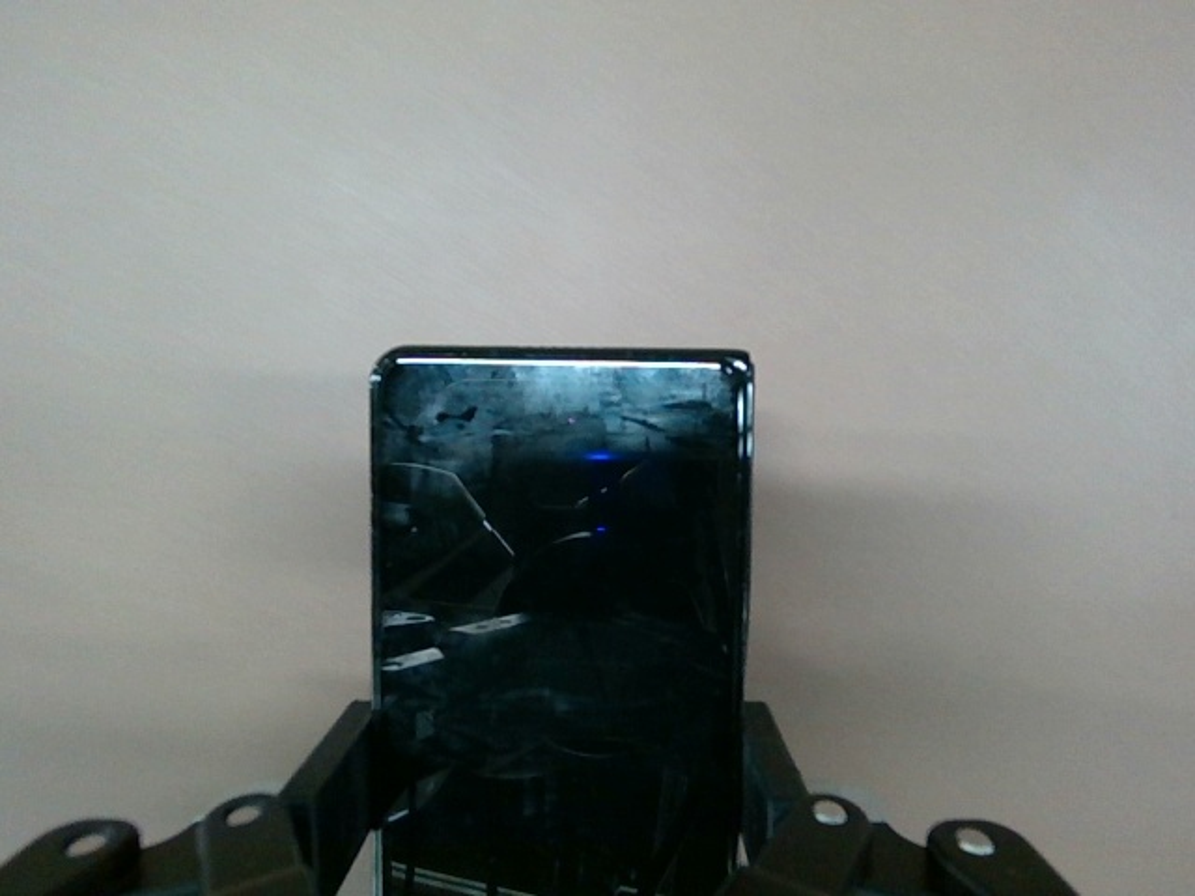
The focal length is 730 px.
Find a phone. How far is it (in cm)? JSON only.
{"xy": [562, 490], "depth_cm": 12.7}
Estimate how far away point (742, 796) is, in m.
0.14
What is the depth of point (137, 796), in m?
0.21
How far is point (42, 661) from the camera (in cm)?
20.6
